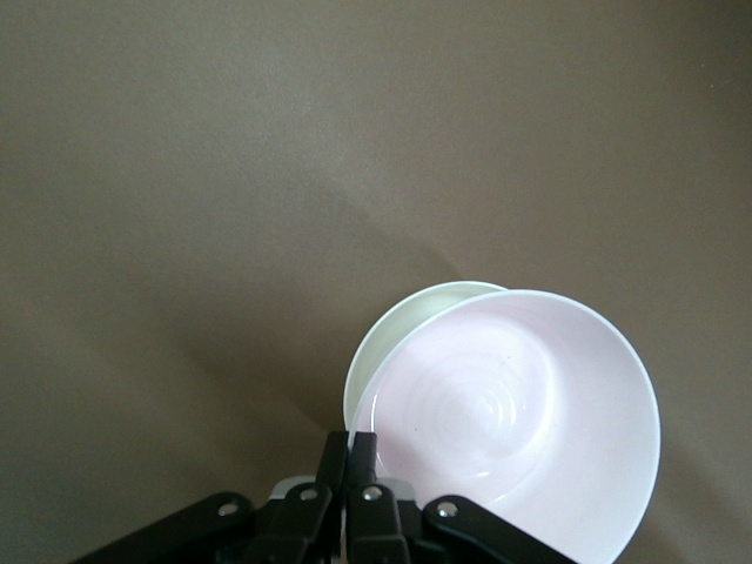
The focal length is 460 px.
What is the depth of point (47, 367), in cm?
23.3
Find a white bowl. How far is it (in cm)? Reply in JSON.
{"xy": [515, 405], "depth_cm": 20.1}
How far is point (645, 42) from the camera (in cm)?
26.6
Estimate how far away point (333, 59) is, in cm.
24.0
